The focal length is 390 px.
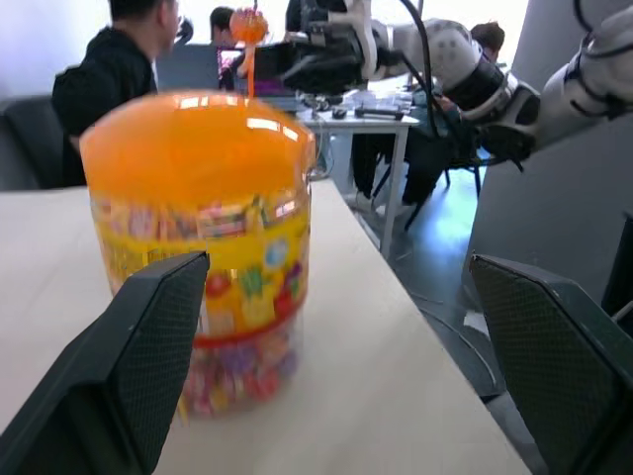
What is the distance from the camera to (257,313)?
9.29 inches

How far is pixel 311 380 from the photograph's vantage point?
315mm

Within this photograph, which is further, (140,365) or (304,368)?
(304,368)

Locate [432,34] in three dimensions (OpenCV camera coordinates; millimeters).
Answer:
(112, -199, 372)

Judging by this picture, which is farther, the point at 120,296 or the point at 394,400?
the point at 394,400

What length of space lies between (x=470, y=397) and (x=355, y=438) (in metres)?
0.104

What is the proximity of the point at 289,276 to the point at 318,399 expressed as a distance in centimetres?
11.9

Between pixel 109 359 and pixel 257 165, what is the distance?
15.5 cm

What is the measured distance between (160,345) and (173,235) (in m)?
0.146

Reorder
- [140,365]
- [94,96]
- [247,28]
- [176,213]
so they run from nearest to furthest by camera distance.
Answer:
[140,365] < [176,213] < [247,28] < [94,96]

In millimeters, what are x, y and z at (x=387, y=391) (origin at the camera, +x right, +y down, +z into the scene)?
(57, 122, 310)

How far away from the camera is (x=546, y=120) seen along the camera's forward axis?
1.331 ft

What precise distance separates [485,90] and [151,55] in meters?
0.940

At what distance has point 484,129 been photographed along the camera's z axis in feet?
1.413

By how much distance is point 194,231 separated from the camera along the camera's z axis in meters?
0.203

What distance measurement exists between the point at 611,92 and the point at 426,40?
17.2cm

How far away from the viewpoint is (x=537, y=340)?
7.4 centimetres

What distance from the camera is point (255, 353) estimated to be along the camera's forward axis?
253 mm

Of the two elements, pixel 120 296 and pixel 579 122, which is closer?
pixel 120 296

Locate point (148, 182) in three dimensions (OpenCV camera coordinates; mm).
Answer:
(-85, -29, 197)

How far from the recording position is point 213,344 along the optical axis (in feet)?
0.791

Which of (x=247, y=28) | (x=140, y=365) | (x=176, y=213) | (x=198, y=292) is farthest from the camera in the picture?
(x=247, y=28)

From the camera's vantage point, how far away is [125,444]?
0.061m
